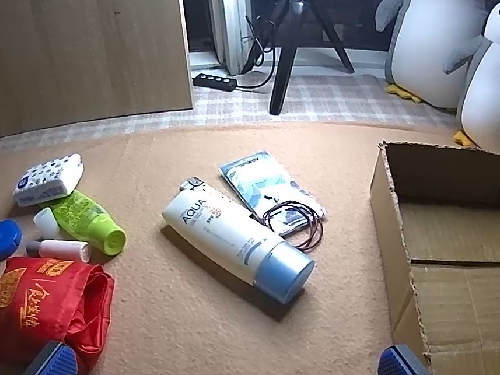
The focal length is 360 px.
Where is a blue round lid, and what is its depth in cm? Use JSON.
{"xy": [2, 240], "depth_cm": 34.0}
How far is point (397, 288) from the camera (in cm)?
24.0
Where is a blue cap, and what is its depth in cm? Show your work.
Pixel: (287, 267)
Edges: (268, 294), (298, 249)
Apparent span = sqrt((298 - 268)**2 + (294 - 249)**2) = 54 px
Real span ~ 4.2 cm
Distance from the camera = focal length * real span / apparent span = 360 * 4.2 / 54 = 28.0 cm
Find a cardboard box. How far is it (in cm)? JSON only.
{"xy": [485, 283], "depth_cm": 26.1}
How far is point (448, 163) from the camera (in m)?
0.29
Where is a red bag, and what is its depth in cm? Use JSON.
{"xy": [41, 301], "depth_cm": 24.8}
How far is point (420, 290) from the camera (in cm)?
26.8
